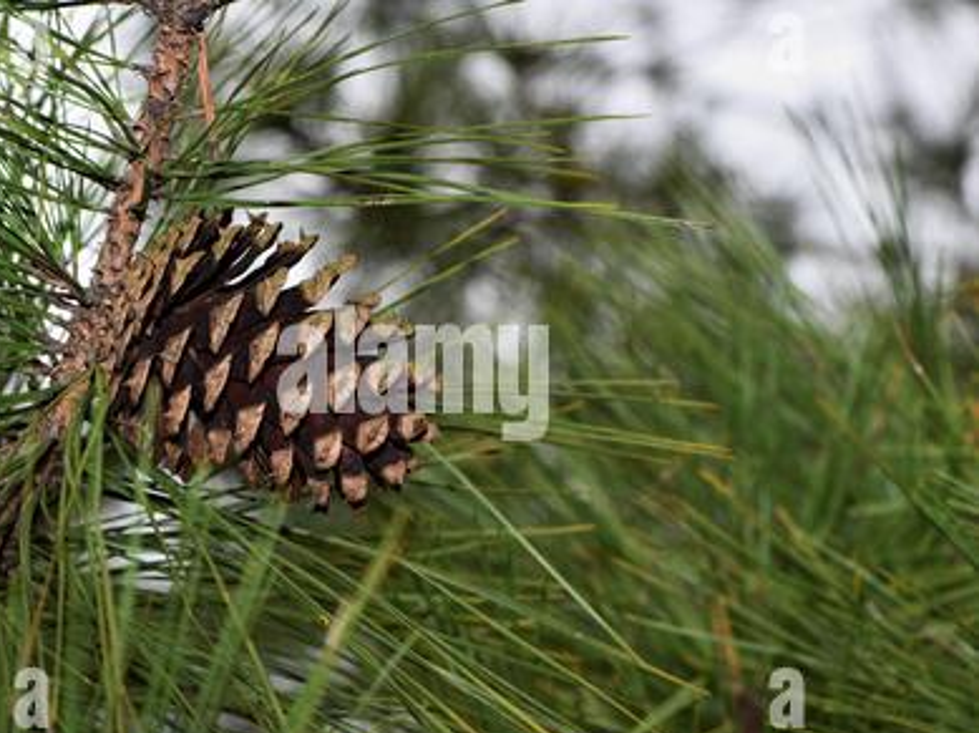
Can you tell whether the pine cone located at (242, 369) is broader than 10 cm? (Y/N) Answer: N
